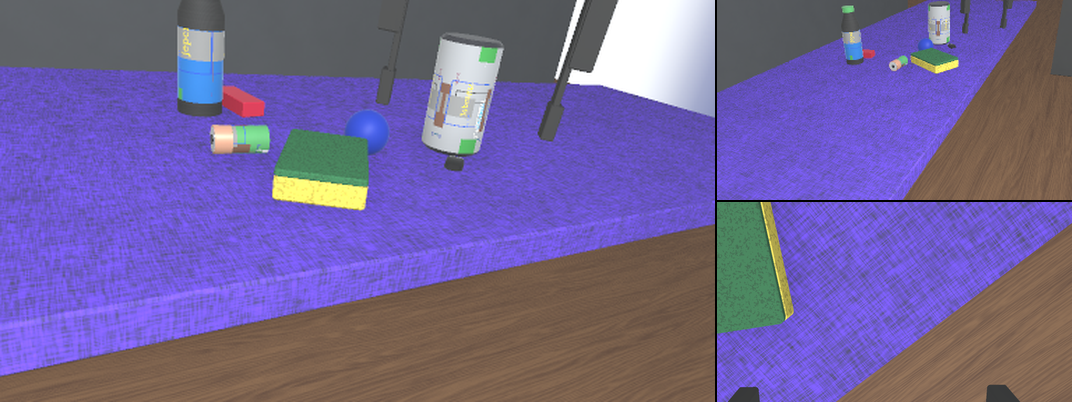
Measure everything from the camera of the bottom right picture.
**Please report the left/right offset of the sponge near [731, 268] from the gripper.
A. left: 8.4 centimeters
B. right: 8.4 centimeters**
A. left: 8.4 centimeters

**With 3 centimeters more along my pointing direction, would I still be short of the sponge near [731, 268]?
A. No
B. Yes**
B. Yes

